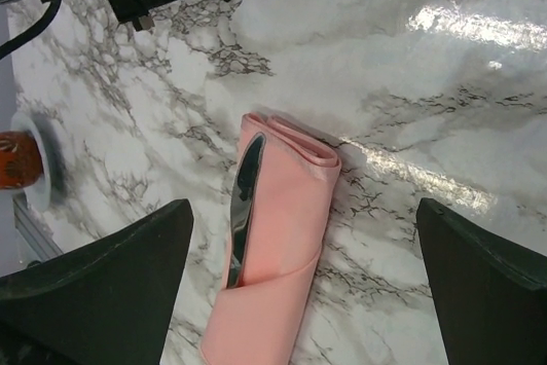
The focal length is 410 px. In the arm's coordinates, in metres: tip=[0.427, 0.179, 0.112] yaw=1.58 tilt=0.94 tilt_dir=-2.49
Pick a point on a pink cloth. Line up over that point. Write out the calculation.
Pink cloth: at (253, 325)
Where the gripper would land: (415, 168)
Error right in the image ≈ -0.120 m
Error up in the image ≈ -0.134 m
Image right, in the arm's axes = (cos(yaw), sin(yaw)) = (cos(1.58), sin(1.58)) = (-0.009, 1.000)
Image up, in the arm's axes = (-sin(yaw), cos(yaw)) = (-1.000, -0.009)
Move = error right · image right + error up · image up = -0.120 · (-0.009, 1.000) + (-0.134) · (-1.000, -0.009) = (0.135, -0.119) m
New position = tip + move = (0.427, 0.179) + (0.135, -0.119) = (0.562, 0.060) m
Length of the move = √(0.135² + (-0.119)²) = 0.180 m
Lined up before moving (within 0.02 m)? 0.180 ≥ 0.02, so no
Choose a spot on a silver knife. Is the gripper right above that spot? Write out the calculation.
Silver knife: at (251, 160)
Where the gripper would land: (415, 168)
Error right in the image ≈ -0.114 m
Error up in the image ≈ -0.006 m
Image right, in the arm's axes = (cos(yaw), sin(yaw)) = (cos(1.58), sin(1.58)) = (-0.009, 1.000)
Image up, in the arm's axes = (-sin(yaw), cos(yaw)) = (-1.000, -0.009)
Move = error right · image right + error up · image up = -0.114 · (-0.009, 1.000) + (-0.006) · (-1.000, -0.009) = (0.007, -0.114) m
New position = tip + move = (0.427, 0.179) + (0.007, -0.114) = (0.434, 0.065) m
Length of the move = √(0.007² + (-0.114)²) = 0.114 m
Lined up (within 0.02 m)? 0.114 ≥ 0.02, so no
